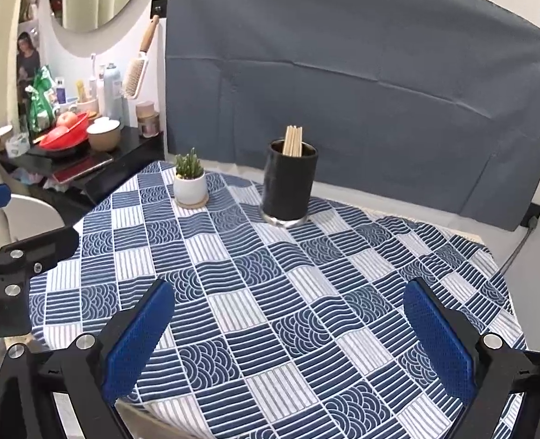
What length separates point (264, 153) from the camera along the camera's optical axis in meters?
0.784

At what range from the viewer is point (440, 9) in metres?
0.435

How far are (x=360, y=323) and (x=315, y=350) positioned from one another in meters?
0.096

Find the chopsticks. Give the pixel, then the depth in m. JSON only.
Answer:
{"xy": [293, 142], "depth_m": 0.609}

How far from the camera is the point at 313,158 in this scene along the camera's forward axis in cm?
55.7

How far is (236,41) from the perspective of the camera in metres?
0.621

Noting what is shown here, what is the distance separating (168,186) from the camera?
70.9cm

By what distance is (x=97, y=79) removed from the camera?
2.404ft

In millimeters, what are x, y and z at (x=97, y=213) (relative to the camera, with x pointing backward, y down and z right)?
(-582, -8, -407)

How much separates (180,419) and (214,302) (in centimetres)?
20.1

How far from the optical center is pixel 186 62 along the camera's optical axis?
684 mm

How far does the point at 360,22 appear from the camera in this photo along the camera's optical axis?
1.703ft

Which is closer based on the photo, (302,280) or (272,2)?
(302,280)

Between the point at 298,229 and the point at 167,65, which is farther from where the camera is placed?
the point at 167,65

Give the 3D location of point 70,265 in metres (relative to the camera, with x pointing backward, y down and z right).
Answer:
(-0.449, 0.094, -0.388)

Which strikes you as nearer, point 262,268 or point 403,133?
point 262,268

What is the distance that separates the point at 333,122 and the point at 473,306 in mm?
550

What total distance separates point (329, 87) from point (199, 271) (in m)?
0.514
